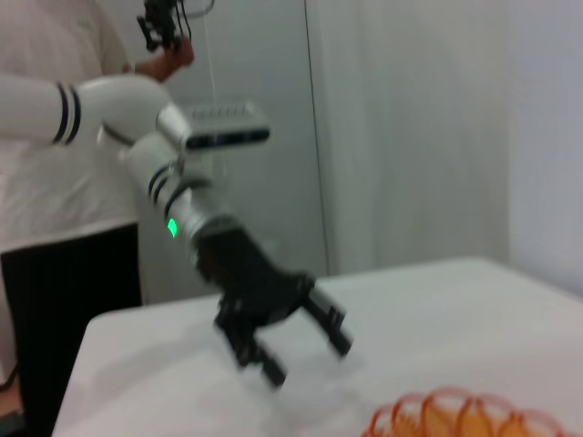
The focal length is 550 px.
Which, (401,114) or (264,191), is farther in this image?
(264,191)

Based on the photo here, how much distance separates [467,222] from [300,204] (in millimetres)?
1000

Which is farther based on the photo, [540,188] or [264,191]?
[264,191]

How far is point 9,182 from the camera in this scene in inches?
38.60

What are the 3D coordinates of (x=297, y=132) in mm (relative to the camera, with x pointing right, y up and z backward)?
(-1, 324, -2039)

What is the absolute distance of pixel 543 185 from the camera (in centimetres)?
78.3

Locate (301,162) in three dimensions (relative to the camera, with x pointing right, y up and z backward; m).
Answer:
(0.012, 0.215, -2.060)

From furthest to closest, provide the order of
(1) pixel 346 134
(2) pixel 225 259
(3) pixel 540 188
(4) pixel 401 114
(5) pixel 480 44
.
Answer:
(1) pixel 346 134 > (4) pixel 401 114 > (5) pixel 480 44 > (3) pixel 540 188 > (2) pixel 225 259

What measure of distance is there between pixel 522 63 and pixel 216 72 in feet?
4.37

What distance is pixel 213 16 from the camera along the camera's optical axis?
191.5 centimetres

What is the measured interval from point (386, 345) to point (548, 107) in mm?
411

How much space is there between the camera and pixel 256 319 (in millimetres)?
422

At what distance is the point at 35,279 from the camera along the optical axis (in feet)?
3.40

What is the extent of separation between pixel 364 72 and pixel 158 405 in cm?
123.4

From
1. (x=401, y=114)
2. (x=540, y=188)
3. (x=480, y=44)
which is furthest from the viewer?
(x=401, y=114)

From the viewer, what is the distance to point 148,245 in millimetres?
1958

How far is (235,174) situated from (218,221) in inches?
61.85

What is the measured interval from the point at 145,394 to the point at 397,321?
29.1 cm

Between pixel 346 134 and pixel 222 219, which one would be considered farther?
pixel 346 134

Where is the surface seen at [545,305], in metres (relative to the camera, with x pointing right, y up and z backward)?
(0.298, -0.103, -0.671)

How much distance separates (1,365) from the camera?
5.593ft

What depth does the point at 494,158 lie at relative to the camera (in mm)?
1036

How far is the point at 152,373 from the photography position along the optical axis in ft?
1.87
